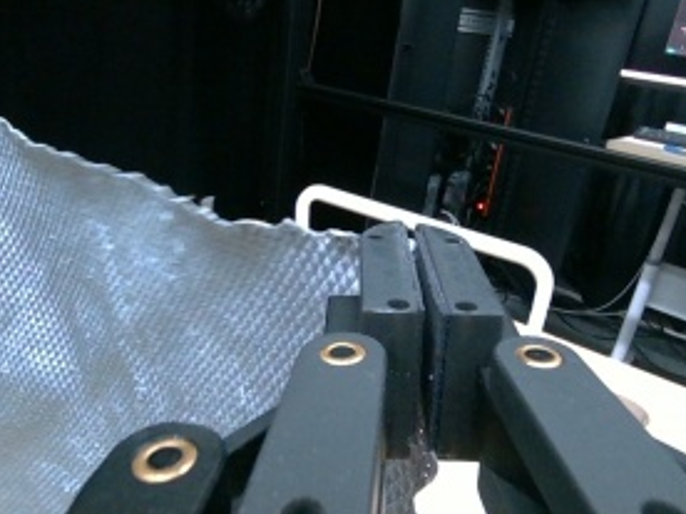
**Please report the distance between the lens and the surface at (557,217).**
5.3 feet

**From this vantage point, how far off is the surface at (441,140)?**
6.2 feet

**Which is the more faraway one, the surface at (530,140) or the surface at (659,8)?**
The surface at (659,8)

**Please estimate how far the surface at (530,140) lies from the surface at (679,368).**
3.6 feet

